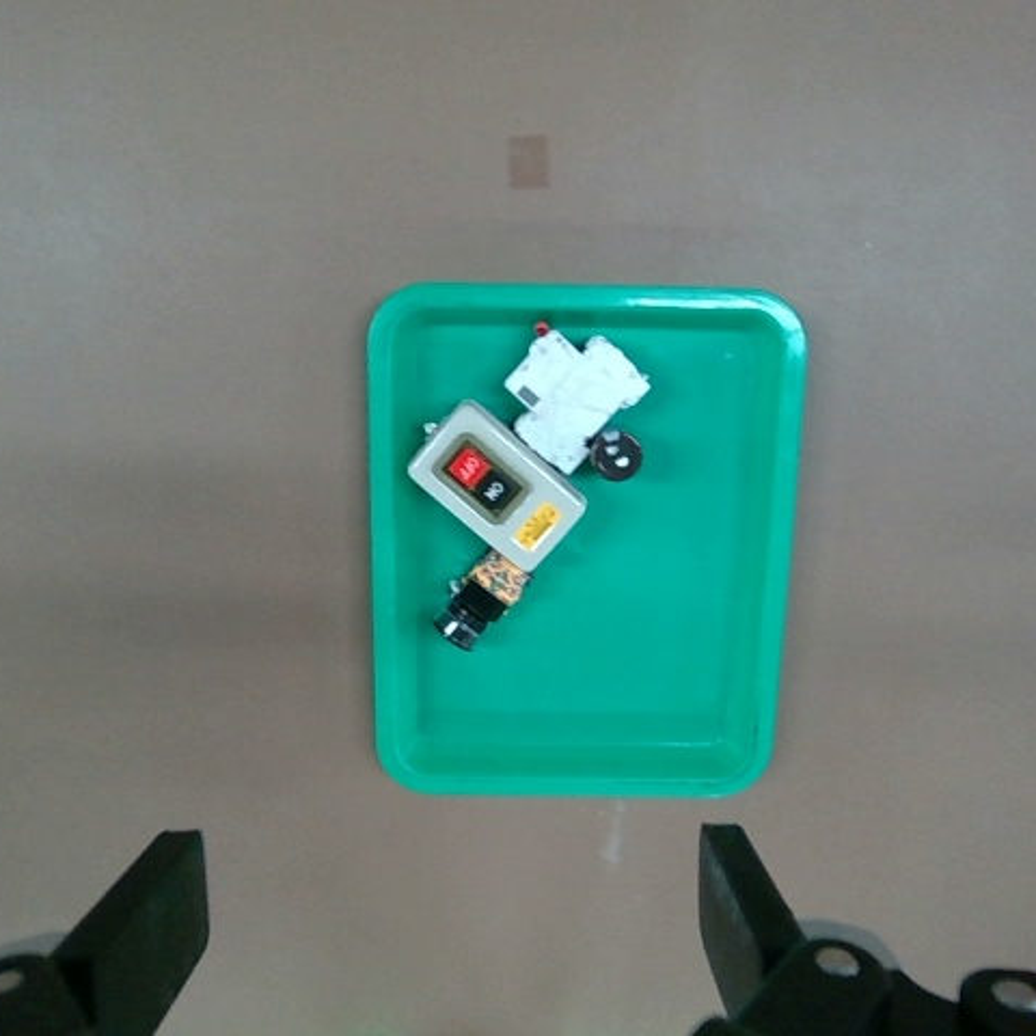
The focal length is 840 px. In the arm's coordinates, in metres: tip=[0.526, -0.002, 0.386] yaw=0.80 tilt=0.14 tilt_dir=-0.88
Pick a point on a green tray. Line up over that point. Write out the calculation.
Green tray: pixel (624, 680)
Going straight down, the gripper lands at: (500, 500)
Error right in the image ≈ 0.081 m
Error up in the image ≈ -0.139 m
Image right, in the arm's axes = (cos(yaw), sin(yaw)) = (cos(0.80), sin(0.80)) = (0.697, 0.717)
Image up, in the arm's axes = (-sin(yaw), cos(yaw)) = (-0.717, 0.697)
Move = error right · image right + error up · image up = 0.081 · (0.697, 0.717) + (-0.139) · (-0.717, 0.697) = (0.156, -0.039) m
New position = tip + move = (0.526, -0.002) + (0.156, -0.039) = (0.682, -0.041) m
Length of the move = √(0.156² + (-0.039)²) = 0.161 m
Lined up before the move (within 0.02 m)? 0.161 ≥ 0.02, so no
